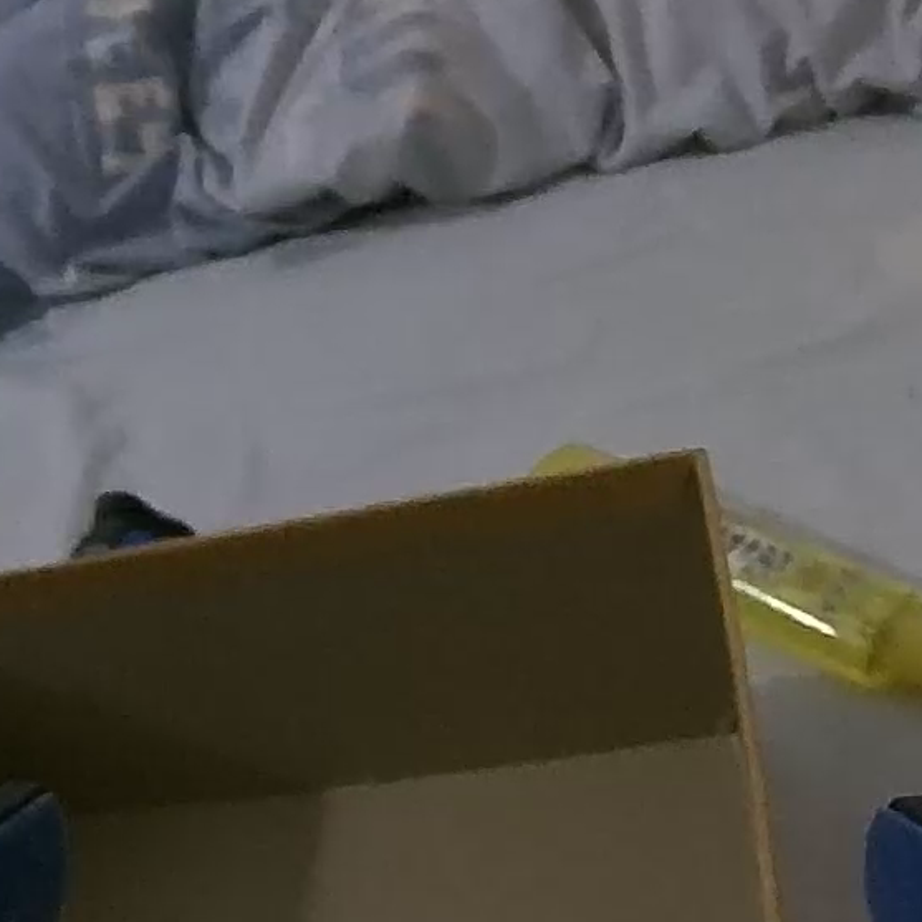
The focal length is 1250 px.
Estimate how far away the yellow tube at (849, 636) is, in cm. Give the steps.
Actual span ≈ 3.8 cm
Opposite edges: (832, 673), (881, 573)
Span in pixels = √((881 − 832)² + (673 − 573)²) = 111 px
Depth = focal length × actual span / span in pixels = 1250 × 3.8 / 111 = 42.8 cm
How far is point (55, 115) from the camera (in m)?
0.94
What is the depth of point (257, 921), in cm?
38.7
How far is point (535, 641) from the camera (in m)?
0.38
